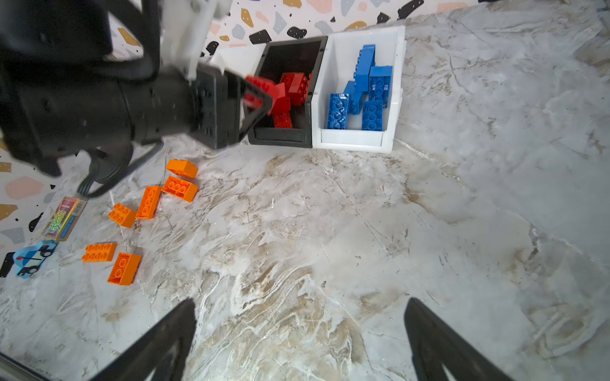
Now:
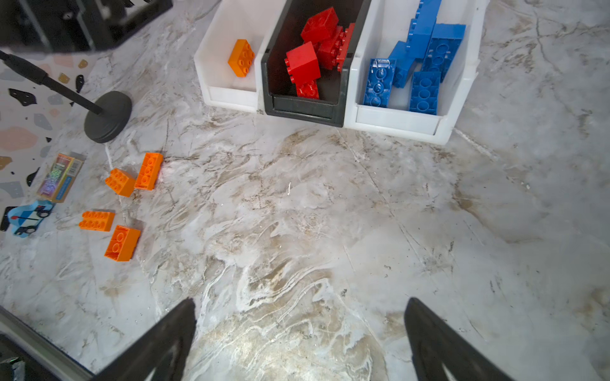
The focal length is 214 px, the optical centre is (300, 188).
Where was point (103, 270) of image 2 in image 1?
[104, 298]
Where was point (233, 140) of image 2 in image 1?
[224, 168]
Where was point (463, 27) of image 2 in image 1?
[391, 67]
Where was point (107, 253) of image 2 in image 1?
[109, 279]
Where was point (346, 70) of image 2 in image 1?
[309, 104]
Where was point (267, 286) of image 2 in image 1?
[257, 289]
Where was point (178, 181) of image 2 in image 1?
[176, 208]
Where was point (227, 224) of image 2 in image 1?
[220, 240]
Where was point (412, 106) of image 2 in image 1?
[364, 126]
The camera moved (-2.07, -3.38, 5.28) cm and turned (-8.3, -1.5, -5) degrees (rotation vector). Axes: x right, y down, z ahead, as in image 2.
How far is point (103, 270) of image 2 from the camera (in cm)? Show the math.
In image 1: (104, 298)
Lens distortion: small, but non-square pixels can throw off triangulation
Estimated depth ≈ 36.1 cm
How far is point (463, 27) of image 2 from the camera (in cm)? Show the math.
In image 1: (391, 67)
Lens distortion: small, but non-square pixels can throw off triangulation
Estimated depth ≈ 23.5 cm
